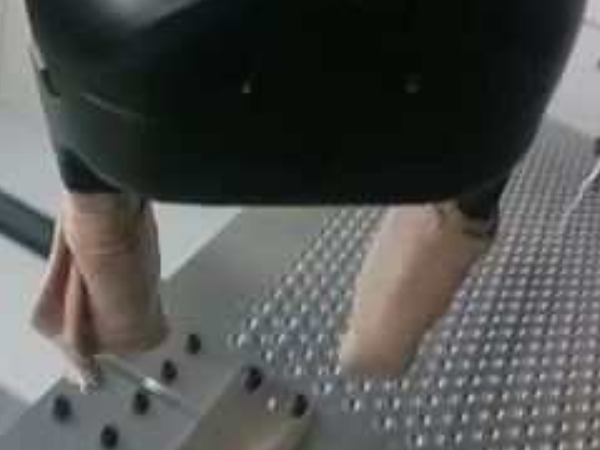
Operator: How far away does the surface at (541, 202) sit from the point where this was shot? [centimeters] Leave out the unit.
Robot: 78.4
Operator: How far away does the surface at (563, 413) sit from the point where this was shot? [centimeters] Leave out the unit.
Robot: 51.2
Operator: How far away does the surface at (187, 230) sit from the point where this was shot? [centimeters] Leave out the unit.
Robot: 172.6
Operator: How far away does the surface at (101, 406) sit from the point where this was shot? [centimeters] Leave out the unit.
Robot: 38.5
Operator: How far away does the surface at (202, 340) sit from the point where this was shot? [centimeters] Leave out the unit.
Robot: 45.2
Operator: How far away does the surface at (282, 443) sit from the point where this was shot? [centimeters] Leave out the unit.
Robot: 40.2
